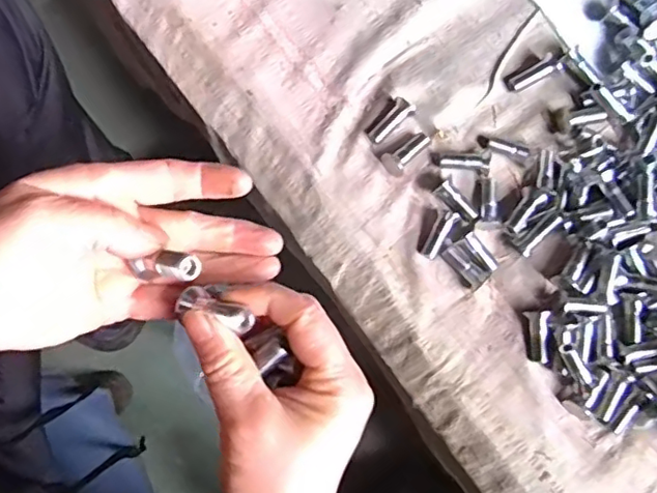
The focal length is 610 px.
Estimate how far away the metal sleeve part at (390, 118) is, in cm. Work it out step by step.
Edge pixels: (367, 137), (407, 100)
Physical span ≈ 3.8 cm
Span in the image = √((407 − 367)² + (137 − 100)²) = 54 px
Depth = focal length × physical span ÷ span in the image = 610 × 3.8 ÷ 54 = 42.9 cm
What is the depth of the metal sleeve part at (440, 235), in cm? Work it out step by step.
Edge pixels: (456, 212), (425, 257)
Physical span ≈ 3.7 cm
Span in the image = √((456 − 425)² + (257 − 212)²) = 55 px
Depth = focal length × physical span ÷ span in the image = 610 × 3.7 ÷ 55 = 41.0 cm
